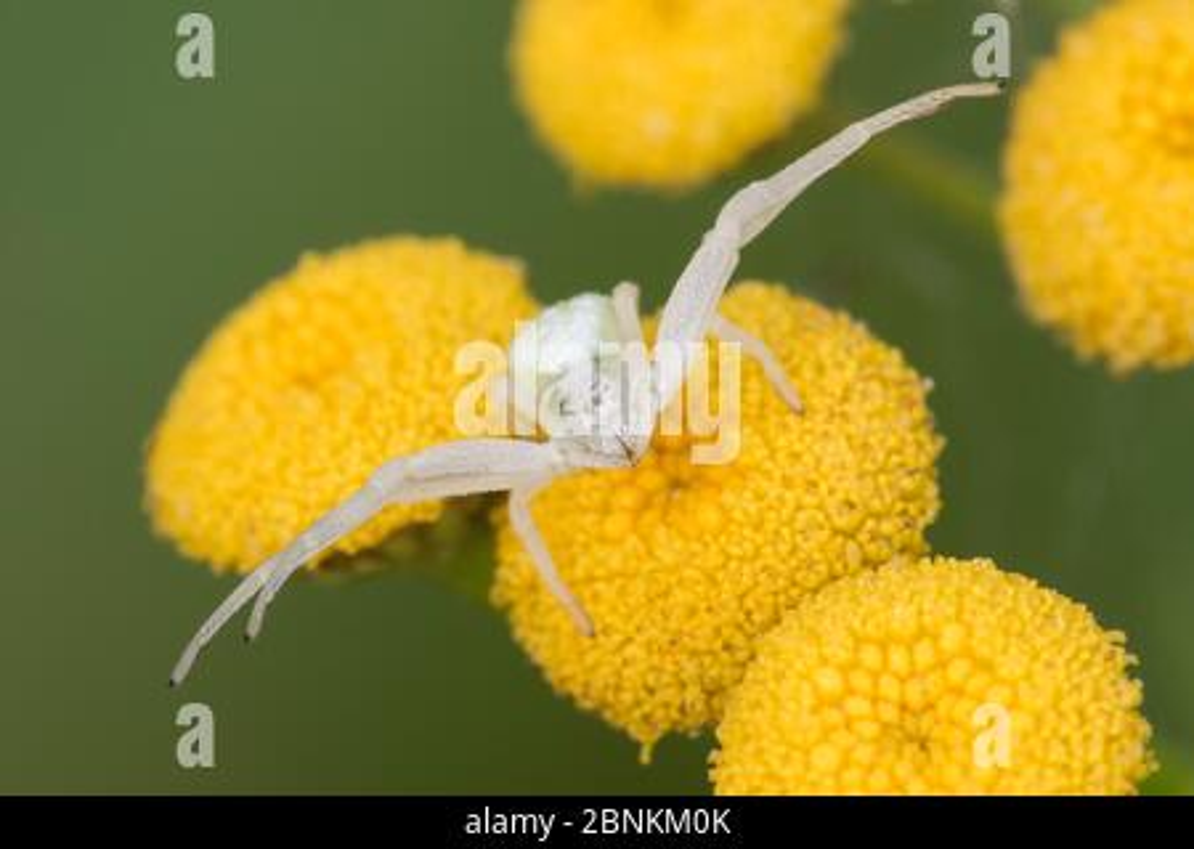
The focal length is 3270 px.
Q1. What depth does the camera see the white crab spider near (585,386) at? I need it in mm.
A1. 63

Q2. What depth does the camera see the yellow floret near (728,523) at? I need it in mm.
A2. 62

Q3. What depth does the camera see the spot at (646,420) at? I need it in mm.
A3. 62

